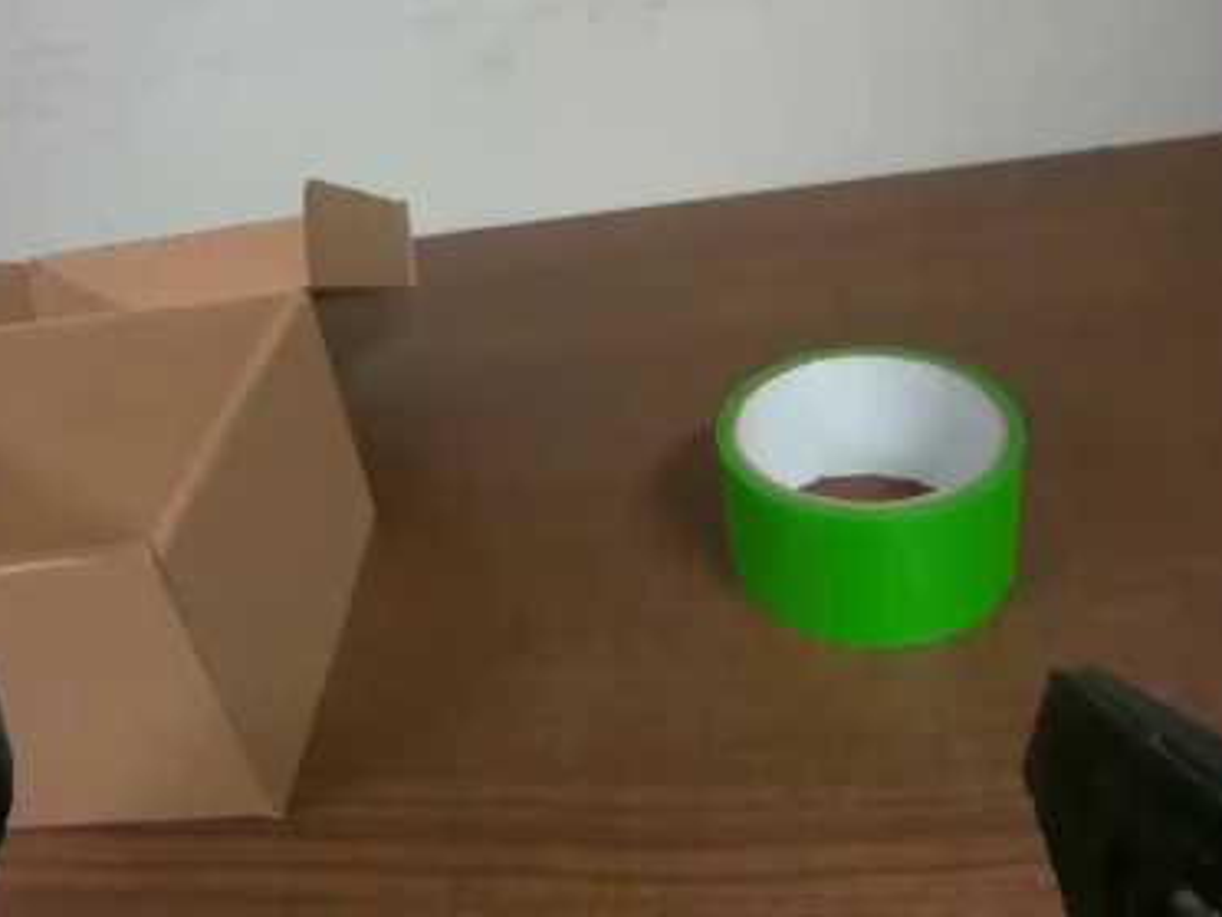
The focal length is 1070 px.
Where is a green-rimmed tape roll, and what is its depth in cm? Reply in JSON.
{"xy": [882, 573], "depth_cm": 29.8}
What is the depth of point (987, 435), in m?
0.320
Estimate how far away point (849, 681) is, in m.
0.303
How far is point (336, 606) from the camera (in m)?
0.361
